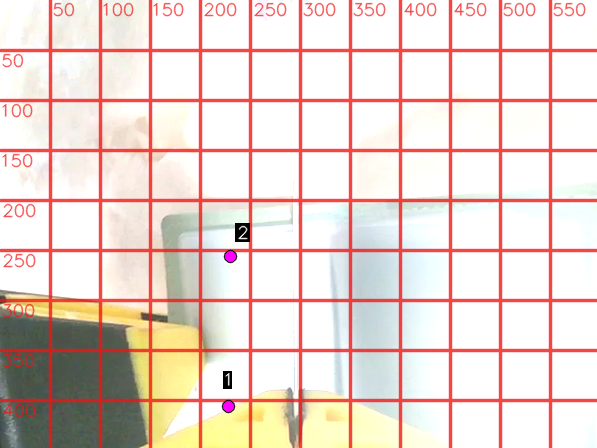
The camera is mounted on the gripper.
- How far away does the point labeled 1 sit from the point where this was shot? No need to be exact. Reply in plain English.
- The point labeled 1 appears at a camera distance of 17 centimetres.
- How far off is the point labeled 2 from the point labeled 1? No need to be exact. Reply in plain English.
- The distance separating the point labeled 1 and the point labeled 2 is roughly 5 centimetres.
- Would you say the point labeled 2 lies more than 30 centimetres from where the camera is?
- no
